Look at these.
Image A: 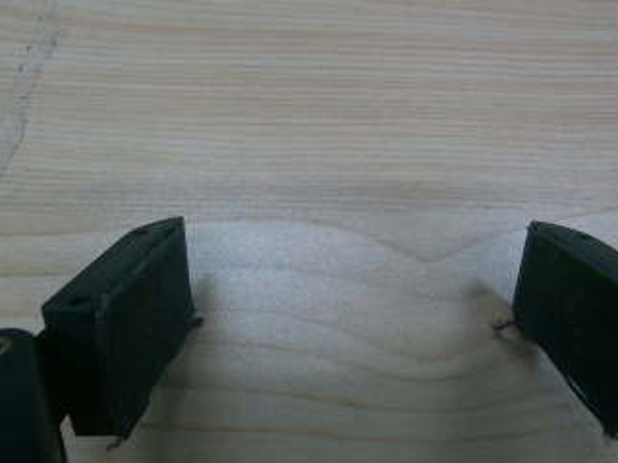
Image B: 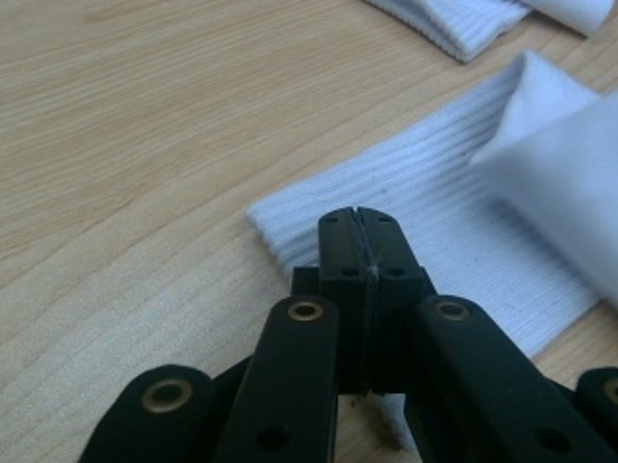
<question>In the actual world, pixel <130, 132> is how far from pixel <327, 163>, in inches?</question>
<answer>About 2.6 inches.</answer>
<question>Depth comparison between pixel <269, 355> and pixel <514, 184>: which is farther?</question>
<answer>pixel <514, 184></answer>
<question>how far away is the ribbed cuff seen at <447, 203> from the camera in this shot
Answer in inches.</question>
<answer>I'd say 4.3 inches.</answer>
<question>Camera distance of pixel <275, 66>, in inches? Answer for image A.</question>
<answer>The depth is 5.4 inches.</answer>
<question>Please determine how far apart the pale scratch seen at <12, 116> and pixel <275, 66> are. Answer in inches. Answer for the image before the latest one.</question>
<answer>roughly 3.3 inches</answer>
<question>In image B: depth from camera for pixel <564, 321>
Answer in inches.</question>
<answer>Looks like 3.9 inches.</answer>
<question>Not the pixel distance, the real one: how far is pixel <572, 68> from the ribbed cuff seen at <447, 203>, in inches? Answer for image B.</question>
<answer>It's about 3.6 inches.</answer>
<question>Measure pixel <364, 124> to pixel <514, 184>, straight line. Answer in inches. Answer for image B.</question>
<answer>I'd say 2.1 inches.</answer>
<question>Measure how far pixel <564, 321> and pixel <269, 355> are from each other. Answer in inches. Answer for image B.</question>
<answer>approx 3.1 inches</answer>
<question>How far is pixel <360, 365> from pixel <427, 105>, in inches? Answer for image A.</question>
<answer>Approximately 3.2 inches.</answer>
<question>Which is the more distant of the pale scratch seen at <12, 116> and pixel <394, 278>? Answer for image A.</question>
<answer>the pale scratch seen at <12, 116></answer>
